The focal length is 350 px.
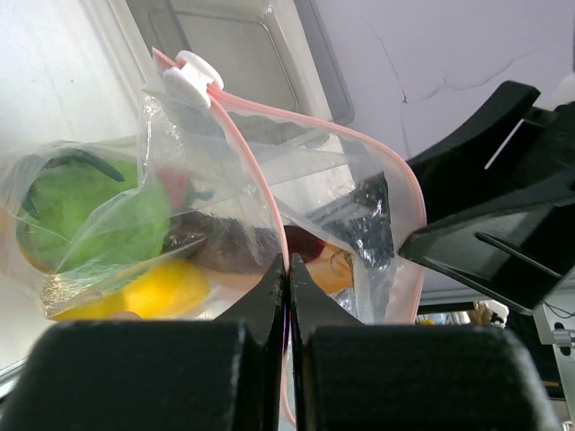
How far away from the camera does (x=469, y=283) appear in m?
0.202

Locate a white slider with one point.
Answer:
(193, 75)

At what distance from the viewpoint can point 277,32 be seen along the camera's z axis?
2.325ft

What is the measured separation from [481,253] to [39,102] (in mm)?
389

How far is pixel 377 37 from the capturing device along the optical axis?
2.635 feet

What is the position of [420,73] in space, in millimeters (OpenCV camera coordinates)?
(290, -323, 775)

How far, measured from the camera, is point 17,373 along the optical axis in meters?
0.282

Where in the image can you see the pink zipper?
(256, 171)

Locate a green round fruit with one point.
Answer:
(85,211)

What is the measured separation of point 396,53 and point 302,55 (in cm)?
21.7

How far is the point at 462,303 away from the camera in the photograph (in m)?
0.866

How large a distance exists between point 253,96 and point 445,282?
0.643m

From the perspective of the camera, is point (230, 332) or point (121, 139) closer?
point (230, 332)

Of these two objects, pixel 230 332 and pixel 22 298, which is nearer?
pixel 230 332

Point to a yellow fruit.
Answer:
(166,287)

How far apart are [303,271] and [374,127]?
795mm

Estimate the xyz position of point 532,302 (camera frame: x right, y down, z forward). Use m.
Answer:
(0.134, 0.046, 0.192)

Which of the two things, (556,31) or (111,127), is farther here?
(556,31)

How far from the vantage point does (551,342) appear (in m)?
0.923

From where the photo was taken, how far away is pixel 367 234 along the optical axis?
0.188m

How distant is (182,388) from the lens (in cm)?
3.1
